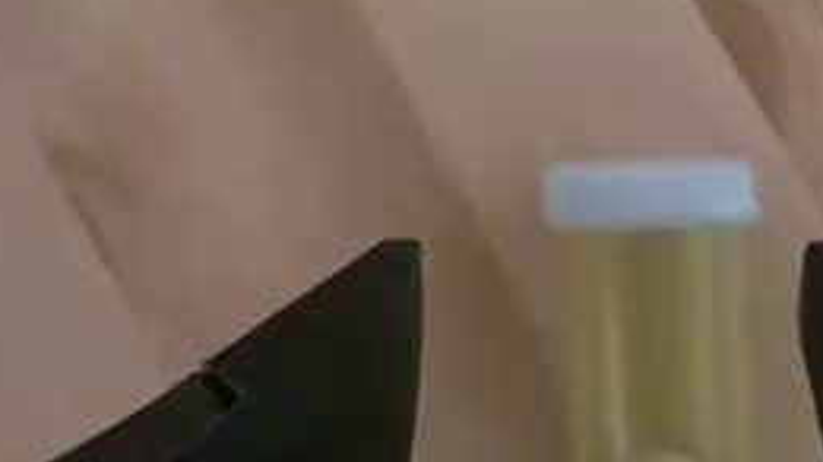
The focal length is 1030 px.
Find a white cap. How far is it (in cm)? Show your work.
Location: (603, 194)
Edges: (546, 194), (754, 194)
Span in pixels = 754 - 546 = 208 px
Physical span ≈ 2.9 cm
Distance = focal length * physical span / span in pixels = 1030 * 2.9 / 208 = 14.4 cm
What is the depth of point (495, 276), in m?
0.144
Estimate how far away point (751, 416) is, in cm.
14.1
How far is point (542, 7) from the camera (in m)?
0.146
